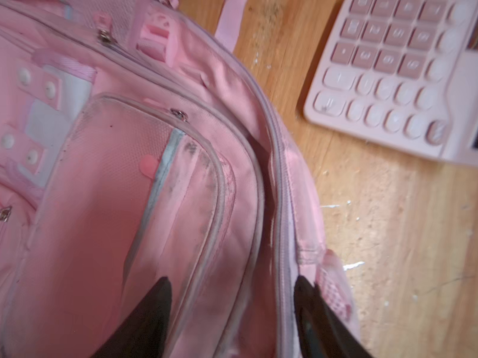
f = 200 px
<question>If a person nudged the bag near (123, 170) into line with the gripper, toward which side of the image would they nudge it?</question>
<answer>Right</answer>
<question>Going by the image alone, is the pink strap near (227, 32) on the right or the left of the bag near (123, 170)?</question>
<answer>Right</answer>
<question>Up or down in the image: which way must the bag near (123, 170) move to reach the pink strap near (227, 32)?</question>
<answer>Up</answer>
